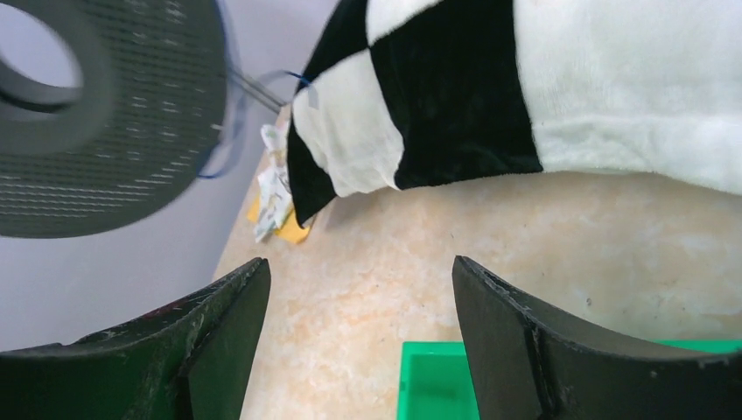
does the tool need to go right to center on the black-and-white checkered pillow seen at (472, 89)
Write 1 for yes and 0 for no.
1
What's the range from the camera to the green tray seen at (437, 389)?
about 12.6 inches
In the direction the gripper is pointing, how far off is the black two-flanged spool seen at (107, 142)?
about 3.1 inches
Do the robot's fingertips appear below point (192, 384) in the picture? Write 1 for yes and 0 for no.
0
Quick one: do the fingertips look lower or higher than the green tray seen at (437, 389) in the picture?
higher
